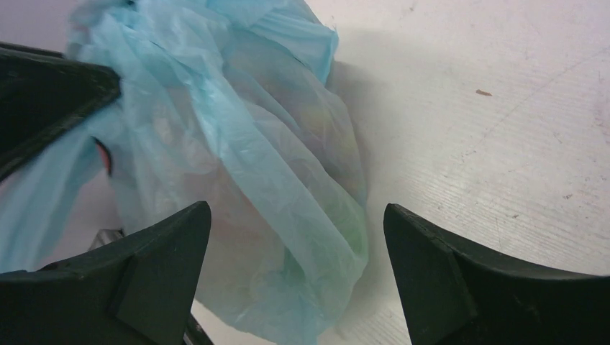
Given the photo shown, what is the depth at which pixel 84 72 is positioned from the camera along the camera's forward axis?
0.440 ft

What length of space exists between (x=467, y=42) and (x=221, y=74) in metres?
0.238

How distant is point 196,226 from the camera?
0.130 meters

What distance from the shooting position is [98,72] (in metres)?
0.137

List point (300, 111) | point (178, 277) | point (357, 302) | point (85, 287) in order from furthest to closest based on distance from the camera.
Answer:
point (357, 302) > point (300, 111) > point (178, 277) > point (85, 287)

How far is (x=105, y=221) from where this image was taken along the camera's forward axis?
1.740 feet

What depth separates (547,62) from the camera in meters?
0.240

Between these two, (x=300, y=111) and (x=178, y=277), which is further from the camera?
(x=300, y=111)

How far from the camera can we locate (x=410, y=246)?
11.5 centimetres

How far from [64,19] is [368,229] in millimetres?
454

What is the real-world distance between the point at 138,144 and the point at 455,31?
0.285 meters

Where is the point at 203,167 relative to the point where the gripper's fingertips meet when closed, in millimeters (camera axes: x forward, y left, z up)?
(7, 47, 20)

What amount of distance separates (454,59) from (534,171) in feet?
0.394

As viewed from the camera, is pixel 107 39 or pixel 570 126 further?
pixel 570 126

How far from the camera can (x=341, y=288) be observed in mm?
197

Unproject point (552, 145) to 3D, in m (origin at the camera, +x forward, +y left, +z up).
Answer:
(0.224, -0.181, 0.019)

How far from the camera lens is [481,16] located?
0.277 m

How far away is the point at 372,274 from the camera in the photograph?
0.269 meters

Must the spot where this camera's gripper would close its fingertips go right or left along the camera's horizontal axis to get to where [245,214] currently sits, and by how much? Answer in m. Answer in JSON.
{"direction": "left", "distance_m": 0.029}

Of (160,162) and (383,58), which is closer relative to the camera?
(160,162)

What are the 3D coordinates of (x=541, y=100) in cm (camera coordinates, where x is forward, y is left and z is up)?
(23.5, -18.2, 5.4)

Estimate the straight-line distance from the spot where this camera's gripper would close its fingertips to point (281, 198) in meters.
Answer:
0.016

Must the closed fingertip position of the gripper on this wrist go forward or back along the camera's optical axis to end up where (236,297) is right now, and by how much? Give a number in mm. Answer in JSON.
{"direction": "forward", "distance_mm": 39}

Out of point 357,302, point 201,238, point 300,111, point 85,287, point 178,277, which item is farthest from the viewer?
point 357,302

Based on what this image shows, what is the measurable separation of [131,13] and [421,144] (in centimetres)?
23.3

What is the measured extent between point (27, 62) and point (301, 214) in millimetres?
135

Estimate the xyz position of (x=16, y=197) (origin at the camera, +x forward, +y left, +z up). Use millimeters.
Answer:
(134, 124, -11)
